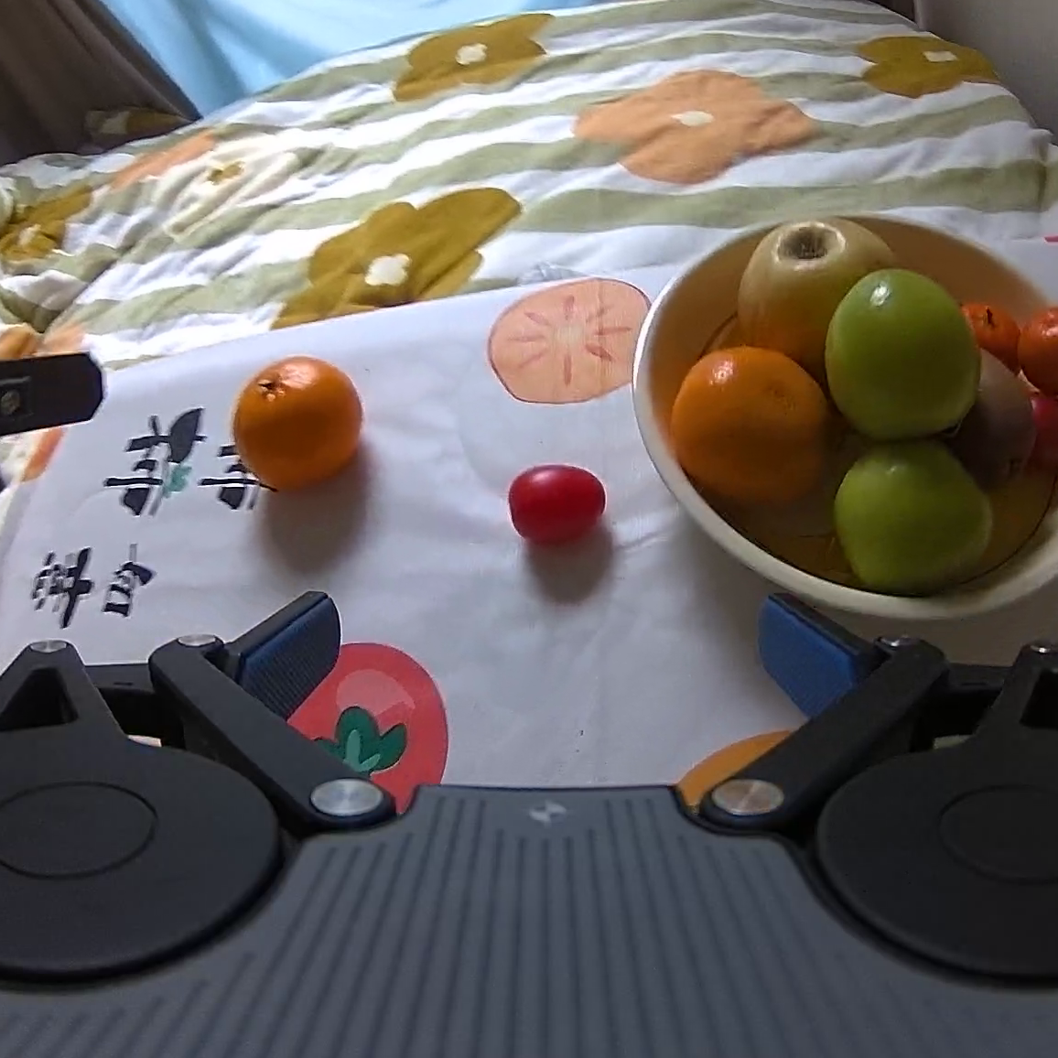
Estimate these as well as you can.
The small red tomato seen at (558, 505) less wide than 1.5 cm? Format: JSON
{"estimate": false}
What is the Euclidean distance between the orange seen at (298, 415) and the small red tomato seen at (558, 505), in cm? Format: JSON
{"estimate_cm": 11.7}
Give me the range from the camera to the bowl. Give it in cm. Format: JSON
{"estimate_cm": 20.5}
